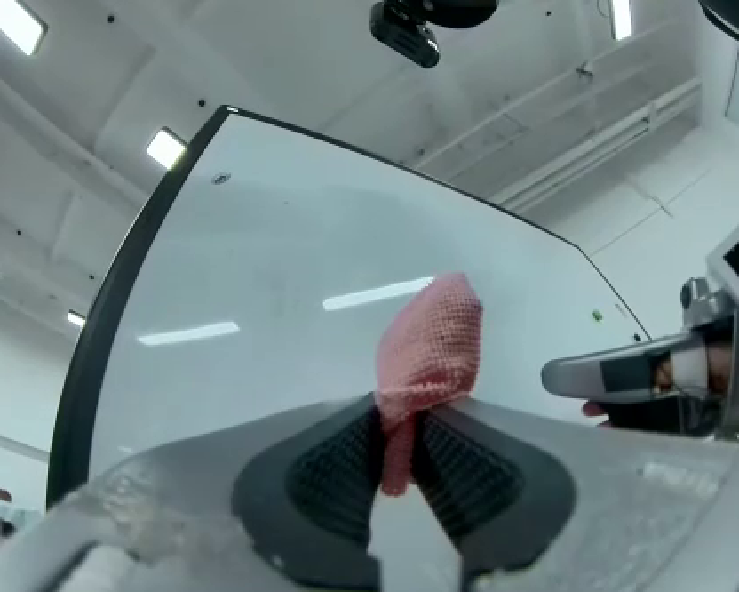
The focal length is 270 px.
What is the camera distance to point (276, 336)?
0.667 ft

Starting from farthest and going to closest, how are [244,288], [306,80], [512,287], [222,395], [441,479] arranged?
[306,80]
[512,287]
[244,288]
[222,395]
[441,479]

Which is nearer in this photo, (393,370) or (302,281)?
(393,370)

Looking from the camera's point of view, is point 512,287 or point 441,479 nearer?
point 441,479

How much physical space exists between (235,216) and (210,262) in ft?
0.238

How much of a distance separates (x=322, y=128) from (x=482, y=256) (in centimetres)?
213.7

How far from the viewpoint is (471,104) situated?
5.787 feet

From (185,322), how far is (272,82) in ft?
7.376

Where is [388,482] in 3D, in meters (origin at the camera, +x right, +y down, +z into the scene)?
(0.007, 0.085, 0.113)

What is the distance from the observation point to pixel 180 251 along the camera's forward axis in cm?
21.3

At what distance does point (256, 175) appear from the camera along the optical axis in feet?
1.065

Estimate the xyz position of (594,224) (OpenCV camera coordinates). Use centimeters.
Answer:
(195.2, -55.6, 184.4)

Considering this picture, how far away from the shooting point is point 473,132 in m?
1.941

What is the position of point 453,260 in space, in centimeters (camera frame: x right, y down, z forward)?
(12.2, -5.0, 37.4)

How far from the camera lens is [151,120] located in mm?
1554

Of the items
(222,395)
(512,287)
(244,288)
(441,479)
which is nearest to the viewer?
(441,479)

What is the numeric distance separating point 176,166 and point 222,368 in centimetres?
28.1

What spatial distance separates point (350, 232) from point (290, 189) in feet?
0.344

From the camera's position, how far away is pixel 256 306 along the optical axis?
0.212 meters

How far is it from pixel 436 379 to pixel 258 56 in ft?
7.740

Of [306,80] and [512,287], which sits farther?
[306,80]

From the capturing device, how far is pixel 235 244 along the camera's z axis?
243 millimetres

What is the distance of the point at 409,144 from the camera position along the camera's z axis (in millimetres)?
2158
